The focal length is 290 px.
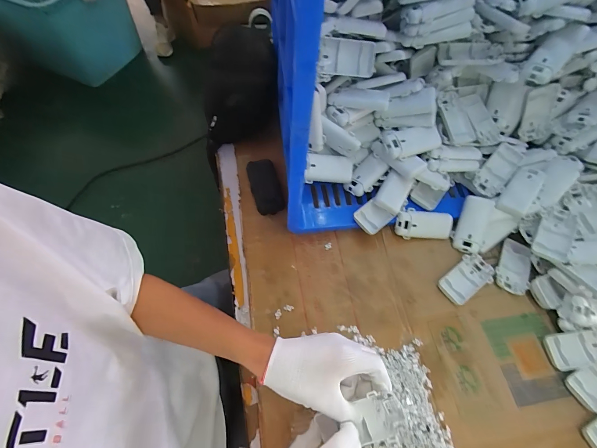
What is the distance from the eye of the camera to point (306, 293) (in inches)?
18.17

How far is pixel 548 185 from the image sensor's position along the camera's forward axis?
478mm

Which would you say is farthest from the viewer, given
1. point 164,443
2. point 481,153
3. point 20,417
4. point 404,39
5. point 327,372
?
point 481,153

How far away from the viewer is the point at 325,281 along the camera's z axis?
18.51 inches

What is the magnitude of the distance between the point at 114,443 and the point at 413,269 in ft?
1.44

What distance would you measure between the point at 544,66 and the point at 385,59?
0.23 m

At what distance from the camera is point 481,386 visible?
40.6 cm

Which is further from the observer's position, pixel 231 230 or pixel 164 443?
pixel 231 230

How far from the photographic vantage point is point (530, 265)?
0.48m

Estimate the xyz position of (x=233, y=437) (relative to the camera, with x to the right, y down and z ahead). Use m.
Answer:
(-0.107, 0.351, 0.480)

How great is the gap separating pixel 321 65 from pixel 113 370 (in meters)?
0.47

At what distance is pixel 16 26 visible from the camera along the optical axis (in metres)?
1.25

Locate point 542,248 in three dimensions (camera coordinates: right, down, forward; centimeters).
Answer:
(37.3, 3.8, 44.7)

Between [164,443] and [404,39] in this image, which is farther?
[404,39]

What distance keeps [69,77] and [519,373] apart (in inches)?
81.33

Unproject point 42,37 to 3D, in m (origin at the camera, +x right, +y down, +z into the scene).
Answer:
(-1.140, -0.829, 1.302)

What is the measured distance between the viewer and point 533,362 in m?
0.42

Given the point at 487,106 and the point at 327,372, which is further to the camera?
the point at 487,106

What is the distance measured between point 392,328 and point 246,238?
0.894 ft

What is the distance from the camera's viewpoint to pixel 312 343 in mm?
326

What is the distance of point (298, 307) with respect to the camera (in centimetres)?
45.0

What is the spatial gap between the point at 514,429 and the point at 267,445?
32.4 centimetres

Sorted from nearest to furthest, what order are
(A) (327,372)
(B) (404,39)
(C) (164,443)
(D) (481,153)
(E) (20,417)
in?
1. (E) (20,417)
2. (A) (327,372)
3. (C) (164,443)
4. (B) (404,39)
5. (D) (481,153)
